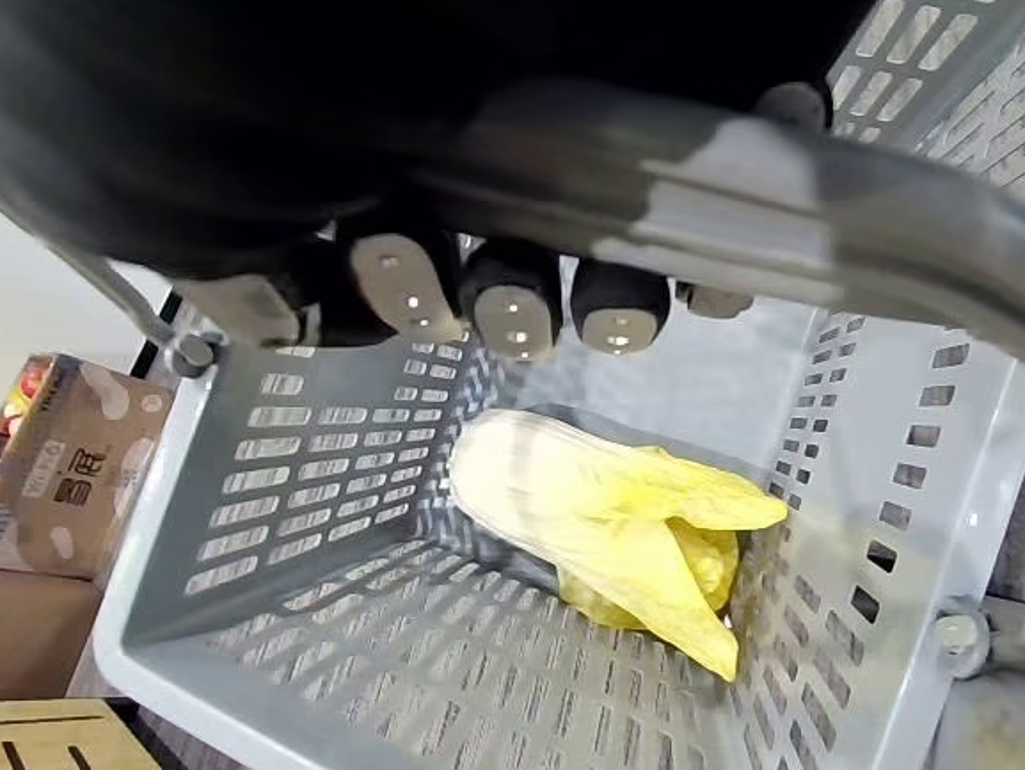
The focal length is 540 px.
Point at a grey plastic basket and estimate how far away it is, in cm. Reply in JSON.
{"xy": [306, 609], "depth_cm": 26.2}
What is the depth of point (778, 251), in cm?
5.8
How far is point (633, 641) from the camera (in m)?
0.308
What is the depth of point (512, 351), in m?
0.091
